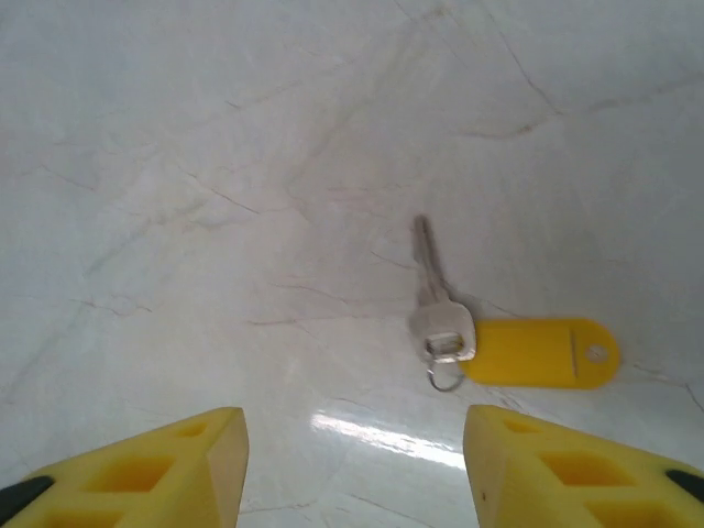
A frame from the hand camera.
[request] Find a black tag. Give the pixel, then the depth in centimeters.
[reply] This photo doesn't show any black tag.
